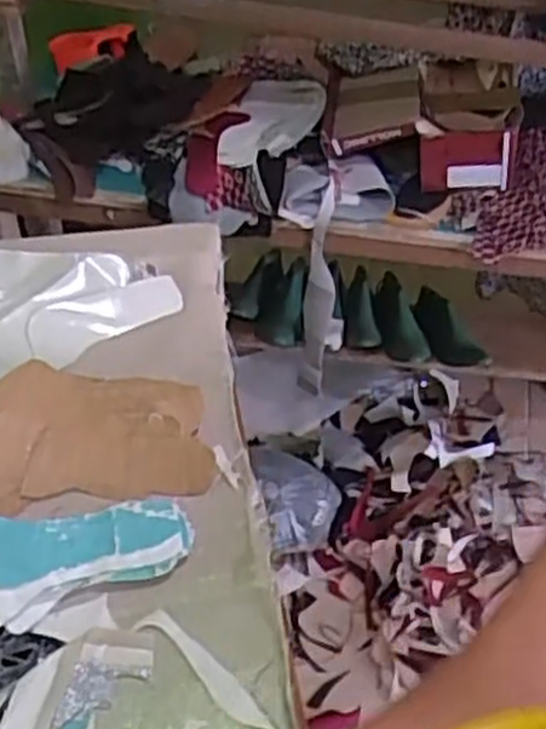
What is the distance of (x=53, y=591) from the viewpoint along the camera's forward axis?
0.771 meters

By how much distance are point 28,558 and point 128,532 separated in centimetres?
8.1

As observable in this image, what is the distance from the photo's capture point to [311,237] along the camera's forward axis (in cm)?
132.6

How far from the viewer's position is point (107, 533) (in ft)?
2.614

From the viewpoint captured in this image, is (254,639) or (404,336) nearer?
(254,639)

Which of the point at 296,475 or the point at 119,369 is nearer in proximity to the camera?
the point at 119,369

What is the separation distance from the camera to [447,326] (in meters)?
1.741

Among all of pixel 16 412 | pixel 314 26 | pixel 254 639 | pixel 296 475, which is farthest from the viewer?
pixel 296 475

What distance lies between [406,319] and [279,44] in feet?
1.842

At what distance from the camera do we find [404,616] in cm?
156.0

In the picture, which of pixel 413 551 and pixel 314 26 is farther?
pixel 413 551

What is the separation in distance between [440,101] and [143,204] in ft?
1.562

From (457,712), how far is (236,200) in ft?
3.656

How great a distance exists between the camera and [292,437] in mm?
1841

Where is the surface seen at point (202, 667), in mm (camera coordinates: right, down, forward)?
(-54, 244, 740)

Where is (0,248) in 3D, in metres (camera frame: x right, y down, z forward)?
(-0.279, -0.120, 1.003)

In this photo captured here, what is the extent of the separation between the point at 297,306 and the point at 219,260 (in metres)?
0.573

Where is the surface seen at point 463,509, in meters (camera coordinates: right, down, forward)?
(0.373, 0.284, 1.731)

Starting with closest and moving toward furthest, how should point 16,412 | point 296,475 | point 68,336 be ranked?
point 16,412
point 68,336
point 296,475

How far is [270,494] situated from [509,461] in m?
0.532

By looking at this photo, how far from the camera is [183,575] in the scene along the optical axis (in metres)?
0.790

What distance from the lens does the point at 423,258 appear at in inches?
53.45

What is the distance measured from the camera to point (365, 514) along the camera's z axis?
173.2cm
